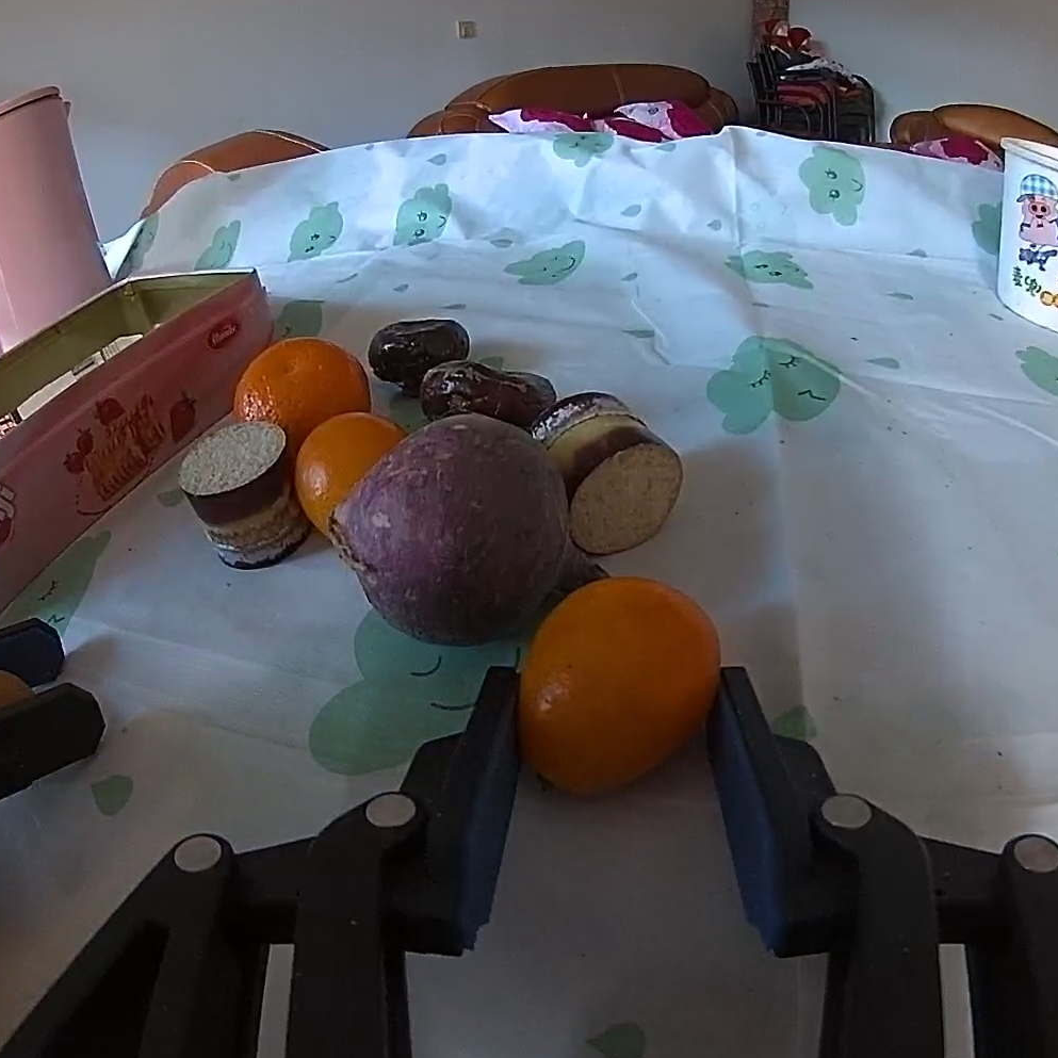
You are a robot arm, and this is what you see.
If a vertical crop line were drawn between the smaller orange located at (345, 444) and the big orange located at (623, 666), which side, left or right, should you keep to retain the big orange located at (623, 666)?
right
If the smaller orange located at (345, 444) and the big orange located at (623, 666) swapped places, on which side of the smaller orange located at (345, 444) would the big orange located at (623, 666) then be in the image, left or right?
left
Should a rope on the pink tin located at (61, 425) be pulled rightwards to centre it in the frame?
yes
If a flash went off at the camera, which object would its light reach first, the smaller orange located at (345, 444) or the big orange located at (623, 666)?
the big orange
